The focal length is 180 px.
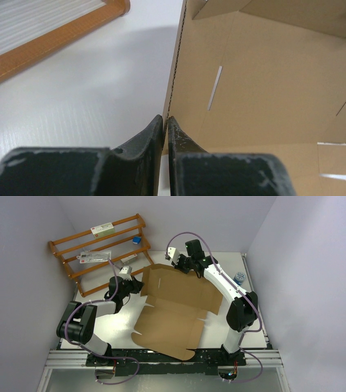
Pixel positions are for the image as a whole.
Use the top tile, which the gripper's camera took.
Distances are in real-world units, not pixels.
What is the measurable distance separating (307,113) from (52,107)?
0.33 metres

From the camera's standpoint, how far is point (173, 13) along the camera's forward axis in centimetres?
34.9

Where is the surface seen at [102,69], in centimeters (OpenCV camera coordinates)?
(-9.8, -4.1, 24.5)

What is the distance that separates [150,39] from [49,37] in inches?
5.77

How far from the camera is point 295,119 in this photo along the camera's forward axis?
0.807 ft

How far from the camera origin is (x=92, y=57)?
9.67 inches

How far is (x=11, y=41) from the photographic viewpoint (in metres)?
0.20

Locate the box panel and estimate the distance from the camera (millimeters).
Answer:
(261, 94), 228 millimeters

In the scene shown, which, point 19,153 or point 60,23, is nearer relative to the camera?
point 19,153

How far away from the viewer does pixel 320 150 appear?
10.08 inches

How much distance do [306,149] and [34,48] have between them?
14.94 inches

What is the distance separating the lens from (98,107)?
225 millimetres

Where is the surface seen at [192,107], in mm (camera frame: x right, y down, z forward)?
(24, 10, 211)

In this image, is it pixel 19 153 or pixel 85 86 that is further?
pixel 85 86

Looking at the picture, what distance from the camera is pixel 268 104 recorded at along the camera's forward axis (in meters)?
0.23

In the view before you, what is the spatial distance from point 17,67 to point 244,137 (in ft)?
0.92

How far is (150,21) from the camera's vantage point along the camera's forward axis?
0.32m

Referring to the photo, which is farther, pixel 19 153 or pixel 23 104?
pixel 23 104
